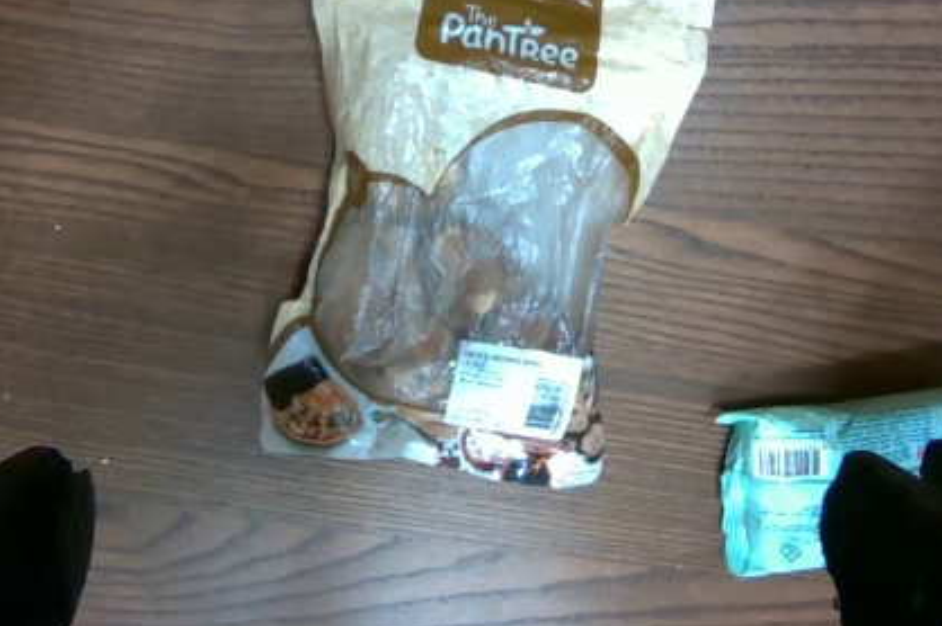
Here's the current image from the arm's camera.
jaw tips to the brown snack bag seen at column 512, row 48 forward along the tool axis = 21.1 cm
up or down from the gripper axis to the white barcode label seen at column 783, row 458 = down
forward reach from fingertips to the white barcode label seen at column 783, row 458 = 16.5 cm
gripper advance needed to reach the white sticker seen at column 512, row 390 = 16.2 cm
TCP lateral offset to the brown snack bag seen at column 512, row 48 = right: 2.8 cm
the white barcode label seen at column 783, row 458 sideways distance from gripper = right: 14.6 cm
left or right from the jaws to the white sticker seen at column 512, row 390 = right
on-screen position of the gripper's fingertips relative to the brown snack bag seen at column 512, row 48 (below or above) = below
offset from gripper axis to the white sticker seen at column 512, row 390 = right: 3.0 cm, down: 11.0 cm
